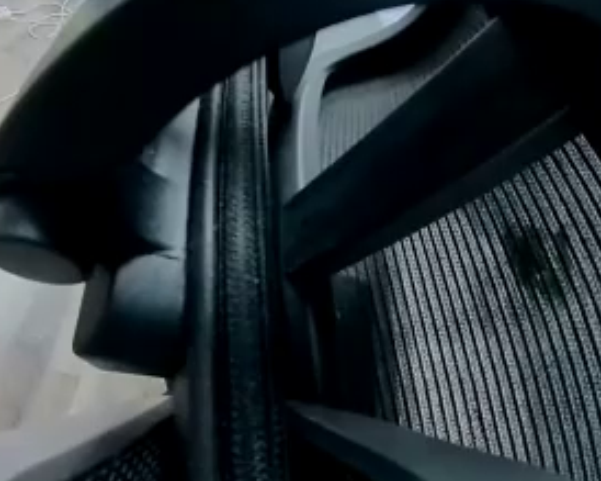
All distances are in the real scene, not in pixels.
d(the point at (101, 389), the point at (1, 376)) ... 11.8 inches
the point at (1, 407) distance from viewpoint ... 23.4 inches
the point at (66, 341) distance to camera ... 31.4 inches
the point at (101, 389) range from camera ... 32.4 inches
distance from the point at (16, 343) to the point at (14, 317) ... 3.1 inches
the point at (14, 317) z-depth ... 27.8 inches
